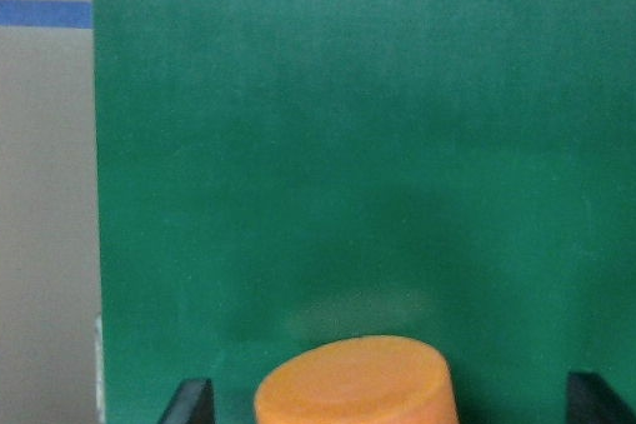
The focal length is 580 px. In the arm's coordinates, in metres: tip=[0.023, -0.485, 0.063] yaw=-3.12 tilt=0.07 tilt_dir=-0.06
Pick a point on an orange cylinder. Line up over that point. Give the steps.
Orange cylinder: at (359, 408)
Where the gripper would land: (387, 393)
Gap right in the picture ≈ -0.006 m
Gap up in the picture ≈ 0.014 m (measured in the arm's xy plane; from this camera angle, the point appears below the landing spot)
Picture right, in the arm's axes = (cos(yaw), sin(yaw)) = (cos(-3.12), sin(-3.12)) = (-1.000, -0.022)
Picture up, in the arm's axes = (-sin(yaw), cos(yaw)) = (0.022, -1.000)
Move = gap right · picture right + gap up · picture up = -0.006 · (-1.000, -0.022) + 0.014 · (0.022, -1.000) = (0.006, -0.014) m
New position = tip + move = (0.023, -0.485) + (0.006, -0.014) = (0.029, -0.499) m
Length of the move = √(0.006² + (-0.014)²) = 0.015 m
Lined up to begin with (within 0.02 m)? 0.015 < 0.02, so yes
